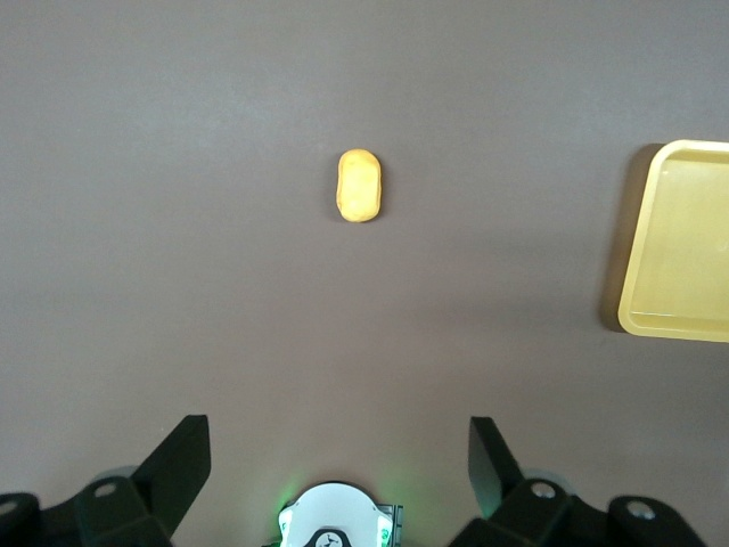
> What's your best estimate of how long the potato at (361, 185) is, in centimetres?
9 cm
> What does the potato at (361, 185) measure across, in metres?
0.06 m
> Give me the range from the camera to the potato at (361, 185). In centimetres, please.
56 cm
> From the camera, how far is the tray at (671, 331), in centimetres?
61 cm
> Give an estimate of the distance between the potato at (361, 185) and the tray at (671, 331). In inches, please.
19 in
